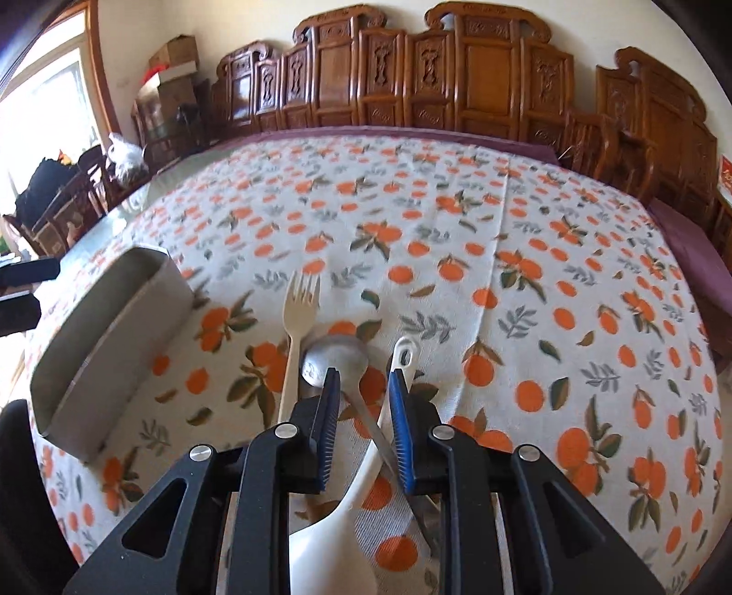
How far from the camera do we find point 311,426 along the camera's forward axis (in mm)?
84

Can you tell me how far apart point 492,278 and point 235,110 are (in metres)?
1.94

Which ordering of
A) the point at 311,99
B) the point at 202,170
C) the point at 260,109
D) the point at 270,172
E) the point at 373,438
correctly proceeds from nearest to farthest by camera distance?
the point at 373,438, the point at 270,172, the point at 202,170, the point at 311,99, the point at 260,109

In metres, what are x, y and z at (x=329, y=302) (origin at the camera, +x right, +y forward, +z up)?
(-0.027, 0.215, 0.005)

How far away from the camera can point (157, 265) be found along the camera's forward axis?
23.1 cm

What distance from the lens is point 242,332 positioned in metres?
0.20

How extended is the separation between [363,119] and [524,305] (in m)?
1.25

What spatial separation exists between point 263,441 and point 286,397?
0.297ft

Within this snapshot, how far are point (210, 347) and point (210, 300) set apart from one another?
0.06 m

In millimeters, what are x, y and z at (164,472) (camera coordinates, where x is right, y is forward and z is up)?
(-134, 128, -109)

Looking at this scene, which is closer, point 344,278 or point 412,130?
point 344,278

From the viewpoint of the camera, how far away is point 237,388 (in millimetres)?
171

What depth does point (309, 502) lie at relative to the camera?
0.12m

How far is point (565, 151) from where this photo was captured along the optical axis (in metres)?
0.67

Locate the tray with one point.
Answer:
(110, 348)

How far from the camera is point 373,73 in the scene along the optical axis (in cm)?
93.2

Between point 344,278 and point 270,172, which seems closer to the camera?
point 344,278

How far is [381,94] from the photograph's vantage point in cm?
97.9
